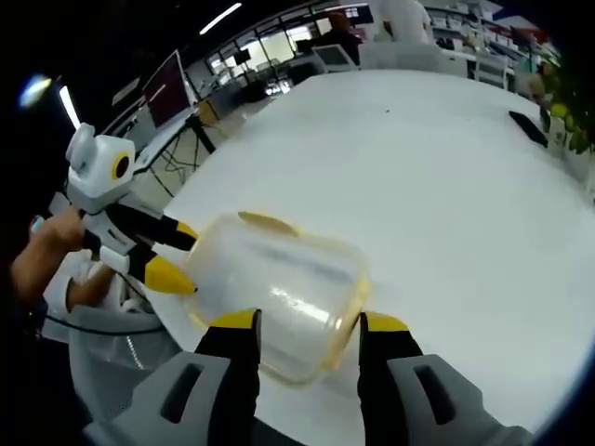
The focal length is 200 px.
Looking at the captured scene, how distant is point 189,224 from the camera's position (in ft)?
1.157

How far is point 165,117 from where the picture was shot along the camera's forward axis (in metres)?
0.522

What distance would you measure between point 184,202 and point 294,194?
0.310m

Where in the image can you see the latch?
(265,221)

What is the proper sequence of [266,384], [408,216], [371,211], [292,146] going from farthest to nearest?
[292,146]
[371,211]
[408,216]
[266,384]

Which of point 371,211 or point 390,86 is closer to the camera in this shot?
point 371,211

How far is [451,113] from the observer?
1.026 feet

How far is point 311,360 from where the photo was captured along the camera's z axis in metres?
0.146

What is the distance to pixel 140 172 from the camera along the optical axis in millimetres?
399

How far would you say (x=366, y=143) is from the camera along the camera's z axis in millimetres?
319

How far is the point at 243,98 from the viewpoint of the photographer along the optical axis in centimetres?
396.7

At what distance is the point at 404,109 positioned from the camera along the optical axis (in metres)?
0.367

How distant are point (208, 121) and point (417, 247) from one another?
519.2cm

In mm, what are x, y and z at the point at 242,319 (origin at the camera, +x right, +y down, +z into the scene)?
(-34, 50, 94)

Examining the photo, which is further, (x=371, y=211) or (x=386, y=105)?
(x=386, y=105)

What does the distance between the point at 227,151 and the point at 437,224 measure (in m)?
0.536

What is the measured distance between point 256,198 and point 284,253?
15.2 centimetres

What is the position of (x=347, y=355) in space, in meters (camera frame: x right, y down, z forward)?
(0.038, 0.119, 0.150)
